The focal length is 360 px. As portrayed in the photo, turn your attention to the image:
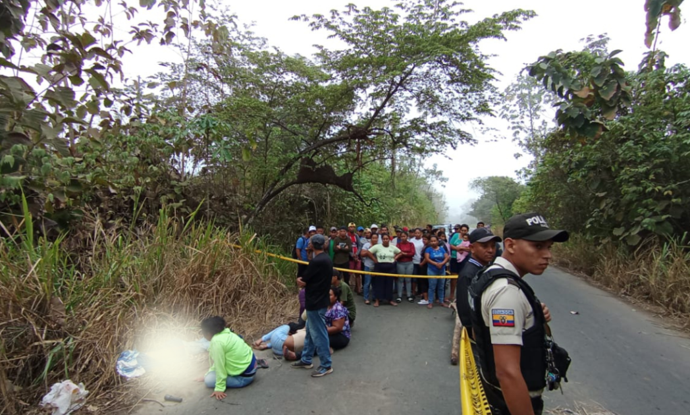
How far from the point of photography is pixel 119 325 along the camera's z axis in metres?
3.84

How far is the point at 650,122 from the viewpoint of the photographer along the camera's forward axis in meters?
8.09

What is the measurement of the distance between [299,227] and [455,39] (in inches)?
253

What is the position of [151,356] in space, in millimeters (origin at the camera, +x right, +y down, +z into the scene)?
(-2223, 1699, 3948)

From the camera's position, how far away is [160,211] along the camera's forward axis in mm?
5576

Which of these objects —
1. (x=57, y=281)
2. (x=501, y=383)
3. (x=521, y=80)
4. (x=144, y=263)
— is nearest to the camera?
(x=501, y=383)

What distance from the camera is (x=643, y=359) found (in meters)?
4.74

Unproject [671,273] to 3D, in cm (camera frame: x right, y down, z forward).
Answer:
(602, 123, 674)

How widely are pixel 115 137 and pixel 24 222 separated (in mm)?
2413

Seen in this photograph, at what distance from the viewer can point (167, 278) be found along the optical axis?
15.9 feet

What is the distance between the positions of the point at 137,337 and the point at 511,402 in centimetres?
403

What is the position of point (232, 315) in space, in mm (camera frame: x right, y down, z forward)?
(-1809, 1729, 5600)

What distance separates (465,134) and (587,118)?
6.35 metres

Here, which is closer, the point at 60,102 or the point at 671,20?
the point at 671,20

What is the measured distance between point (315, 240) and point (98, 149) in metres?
3.70

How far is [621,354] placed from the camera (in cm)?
491

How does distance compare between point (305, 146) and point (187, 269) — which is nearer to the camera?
point (187, 269)

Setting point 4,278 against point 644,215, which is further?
point 644,215

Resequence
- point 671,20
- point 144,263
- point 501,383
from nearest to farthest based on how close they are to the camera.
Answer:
point 501,383, point 671,20, point 144,263

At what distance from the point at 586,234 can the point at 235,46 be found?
11.5 m

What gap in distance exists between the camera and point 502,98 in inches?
377

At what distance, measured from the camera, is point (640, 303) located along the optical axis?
7.39 metres

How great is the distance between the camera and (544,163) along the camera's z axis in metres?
13.0
